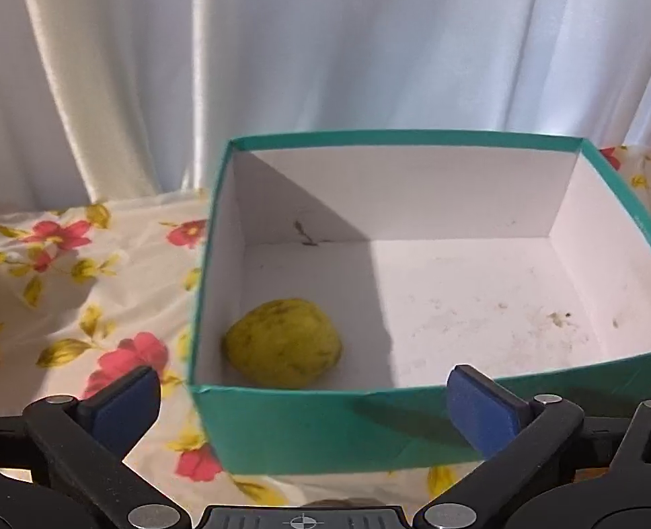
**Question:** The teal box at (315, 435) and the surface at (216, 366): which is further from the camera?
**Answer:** The surface at (216, 366).

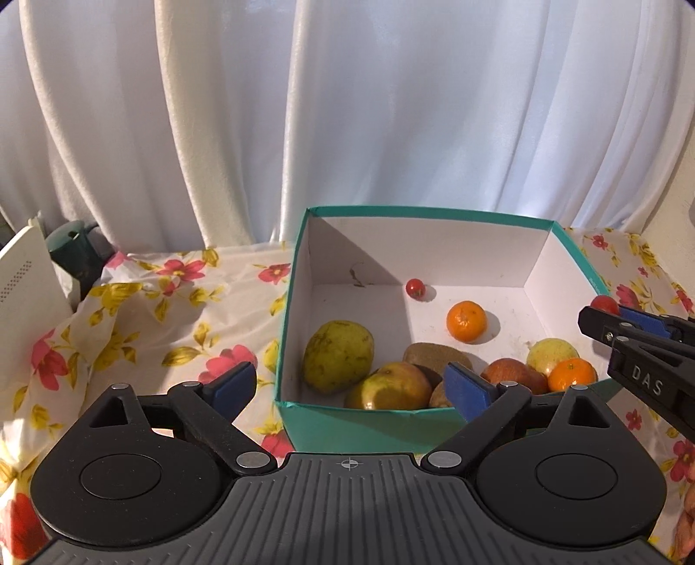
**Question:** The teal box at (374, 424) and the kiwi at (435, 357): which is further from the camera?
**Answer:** The kiwi.

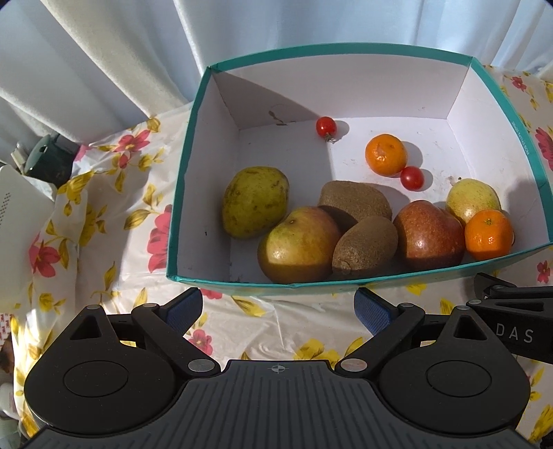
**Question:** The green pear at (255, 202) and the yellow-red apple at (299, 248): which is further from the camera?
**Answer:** The green pear.

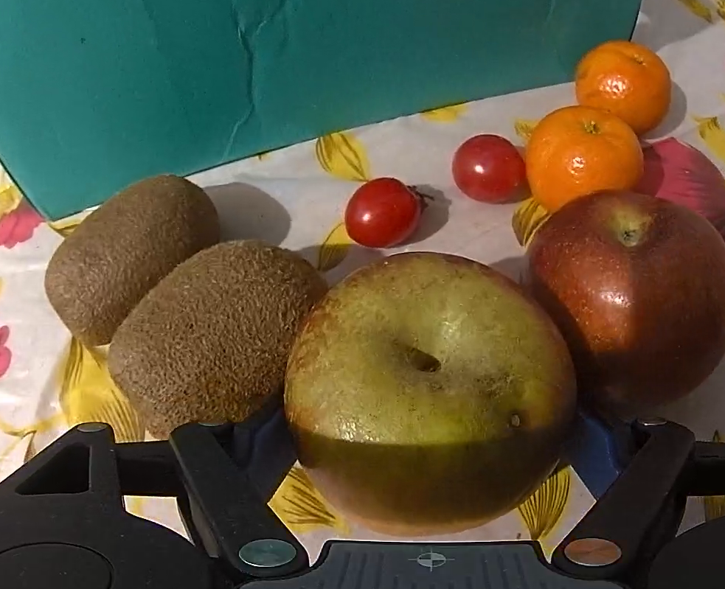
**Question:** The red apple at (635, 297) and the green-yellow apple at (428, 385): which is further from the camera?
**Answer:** The red apple.

